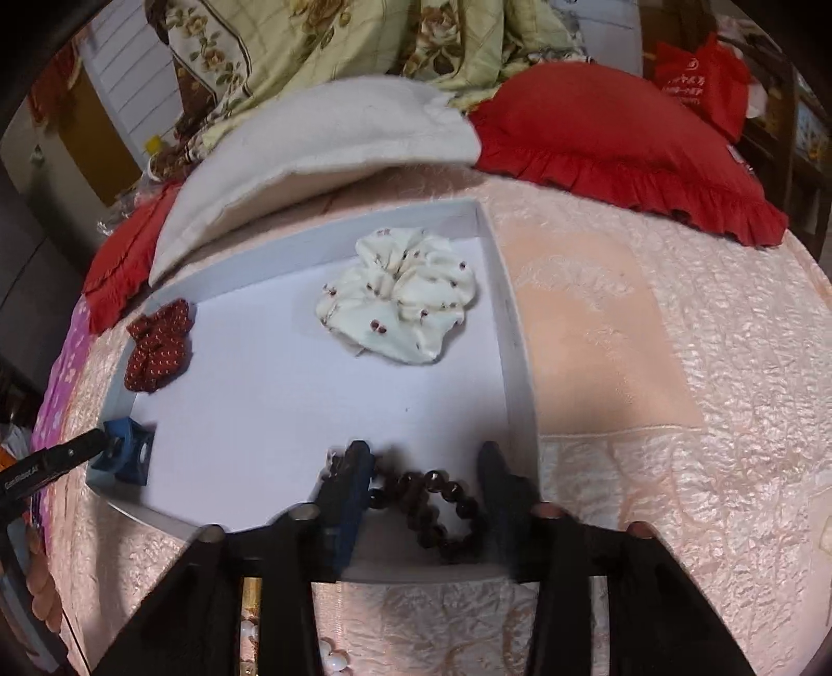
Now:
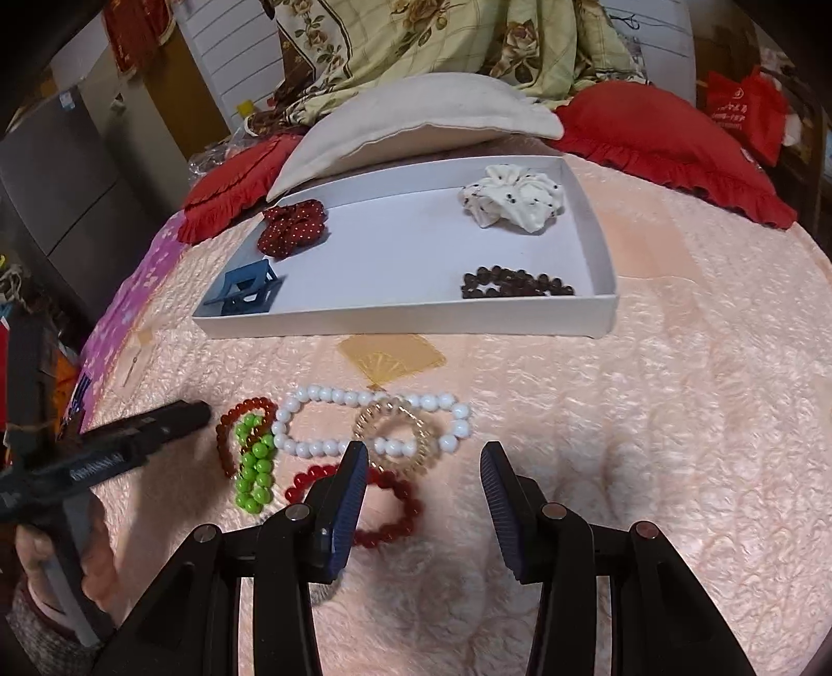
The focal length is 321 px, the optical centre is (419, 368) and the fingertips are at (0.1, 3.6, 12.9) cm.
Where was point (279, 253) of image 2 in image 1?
[147, 388]
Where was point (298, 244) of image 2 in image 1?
[159, 378]
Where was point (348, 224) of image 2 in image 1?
[217, 334]
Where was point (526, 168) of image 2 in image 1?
[419, 230]
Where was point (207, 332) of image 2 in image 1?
[100, 496]
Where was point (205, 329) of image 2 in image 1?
[97, 493]
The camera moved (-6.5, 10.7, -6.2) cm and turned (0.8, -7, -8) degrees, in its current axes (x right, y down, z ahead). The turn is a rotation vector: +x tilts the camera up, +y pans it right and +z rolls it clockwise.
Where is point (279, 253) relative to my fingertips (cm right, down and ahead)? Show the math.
Same point in image 1: (147, 388)
Lens distortion: too large to triangulate
Depth by eye ≈ 29.3 cm
Right of the camera ≈ -14.4 cm
Down from the camera ≈ -11.9 cm
Offset = (right, down, depth) − fingertips = (-14.4, -11.9, 29.3) − (0.1, 3.6, 12.9) = (-14.5, -15.5, 16.4) cm
Is that point where the fingertips would close? no
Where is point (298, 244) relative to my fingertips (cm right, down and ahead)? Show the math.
Same point in image 1: (159, 378)
Lens distortion: too large to triangulate
Depth by eye ≈ 29.3 cm
Right of the camera ≈ -12.3 cm
Down from the camera ≈ -12.7 cm
Offset = (right, down, depth) − fingertips = (-12.3, -12.7, 29.3) − (0.1, 3.6, 12.9) = (-12.4, -16.3, 16.4) cm
Is that point where the fingertips would close? no
